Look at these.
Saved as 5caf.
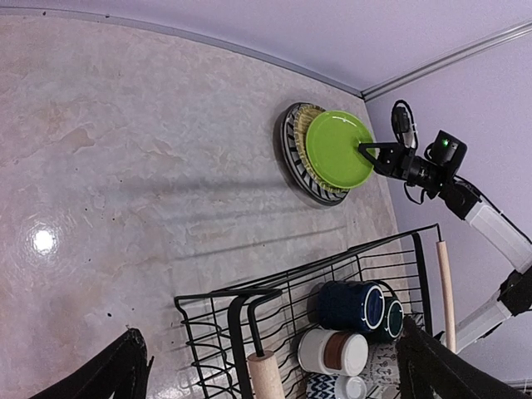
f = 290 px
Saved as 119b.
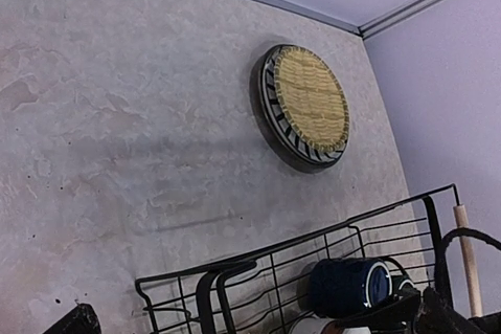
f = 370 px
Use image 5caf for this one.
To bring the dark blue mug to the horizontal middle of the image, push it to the left.
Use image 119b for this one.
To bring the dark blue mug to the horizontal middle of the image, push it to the left.
